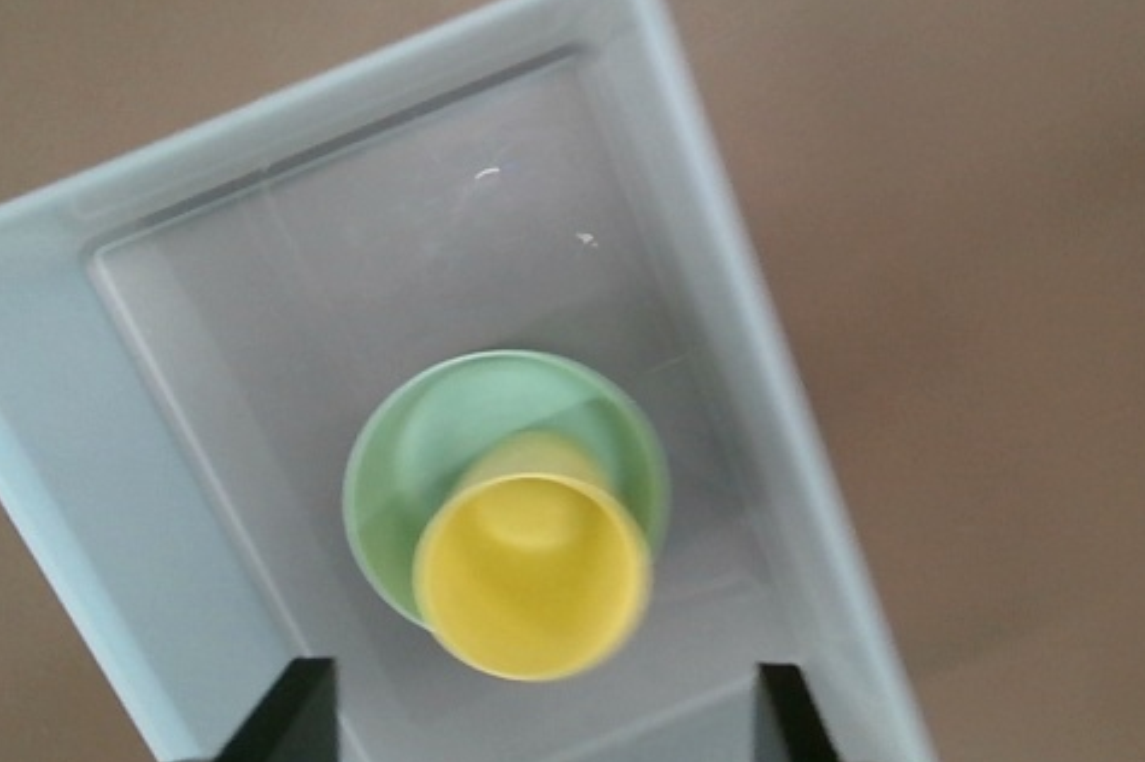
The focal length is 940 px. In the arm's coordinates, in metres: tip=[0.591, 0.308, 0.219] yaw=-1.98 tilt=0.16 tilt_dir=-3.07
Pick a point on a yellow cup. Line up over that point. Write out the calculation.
Yellow cup: pixel (531, 560)
Going straight down, the gripper lands at: (538, 390)
Offset right in the picture ~ -0.006 m
Offset up in the picture ~ -0.065 m
Picture right, in the arm's axes = (cos(yaw), sin(yaw)) = (cos(-1.98), sin(-1.98)) = (-0.398, -0.917)
Picture up, in the arm's axes = (-sin(yaw), cos(yaw)) = (0.917, -0.398)
Move = offset right * picture right + offset up * picture up = -0.006 * (-0.398, -0.917) + (-0.065) * (0.917, -0.398) = (-0.057, 0.031) m
Target = tip + move = (0.591, 0.308) + (-0.057, 0.031) = (0.534, 0.339) m
Distance to move = sqrt((-0.057)**2 + 0.031**2) = 0.065 m
Already lined up (within 0.02 m)? 0.065 >= 0.02, so no
